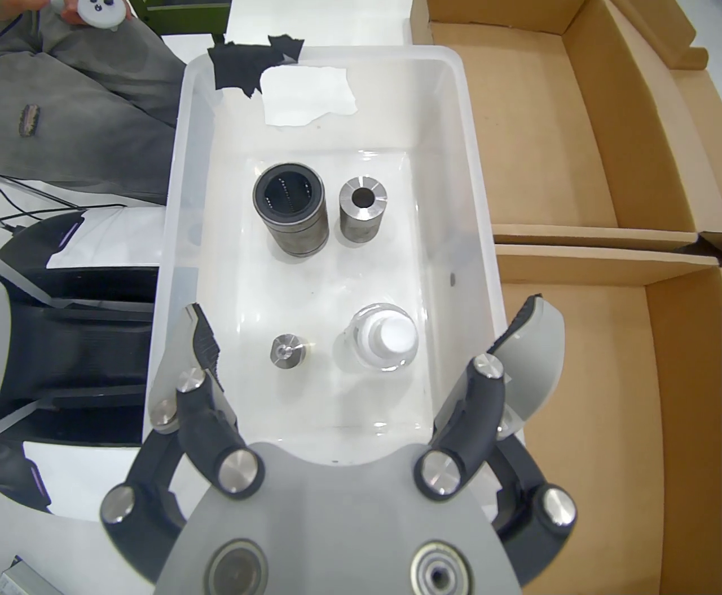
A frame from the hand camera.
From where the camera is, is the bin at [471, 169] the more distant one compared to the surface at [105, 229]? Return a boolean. false
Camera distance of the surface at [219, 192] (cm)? Depth: 26.2 cm.
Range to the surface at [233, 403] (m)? Its depth is about 0.226 m.
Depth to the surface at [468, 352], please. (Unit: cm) It's 17.7 cm away.
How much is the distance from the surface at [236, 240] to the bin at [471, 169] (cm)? I'd say 20.7 cm.
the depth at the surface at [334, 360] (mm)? About 236 mm from the camera.
